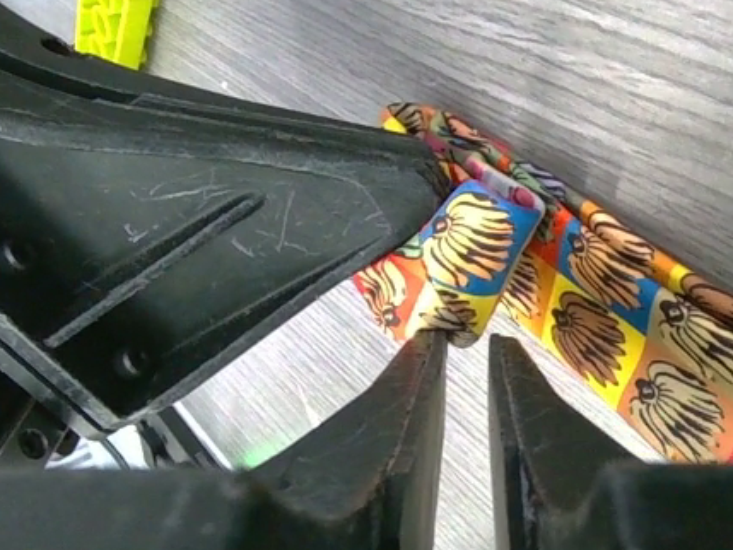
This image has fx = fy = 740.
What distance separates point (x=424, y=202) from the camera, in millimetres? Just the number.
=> 147
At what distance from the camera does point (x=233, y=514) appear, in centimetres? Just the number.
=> 3.5
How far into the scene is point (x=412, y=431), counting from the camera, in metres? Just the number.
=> 0.093
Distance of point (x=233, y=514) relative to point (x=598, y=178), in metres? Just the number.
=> 0.116
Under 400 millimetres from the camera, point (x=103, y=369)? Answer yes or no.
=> Yes
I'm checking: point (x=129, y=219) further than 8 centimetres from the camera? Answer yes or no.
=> Yes
